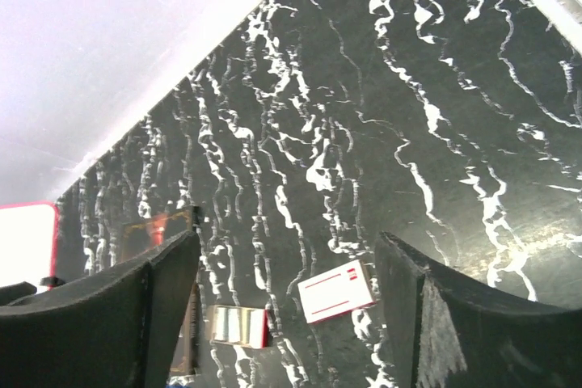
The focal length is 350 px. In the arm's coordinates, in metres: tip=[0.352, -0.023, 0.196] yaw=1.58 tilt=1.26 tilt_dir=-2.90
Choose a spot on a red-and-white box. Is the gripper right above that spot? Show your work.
Red-and-white box: at (336, 291)
Spot straight below the gripper: (419, 272)
Error right in the image ~ -0.073 m
Error up in the image ~ -0.013 m
Image right, in the arm's axes = (cos(yaw), sin(yaw)) = (cos(1.58), sin(1.58)) = (-0.009, 1.000)
Image up, in the arm's axes = (-sin(yaw), cos(yaw)) = (-1.000, -0.009)
Move = error right * image right + error up * image up = -0.073 * (-0.009, 1.000) + (-0.013) * (-1.000, -0.009) = (0.014, -0.073) m
New position = tip + move = (0.352, -0.023) + (0.014, -0.073) = (0.366, -0.096) m
Distance to move = sqrt(0.014**2 + (-0.073)**2) = 0.074 m
Lined up (within 0.02 m)? 0.074 >= 0.02, so no
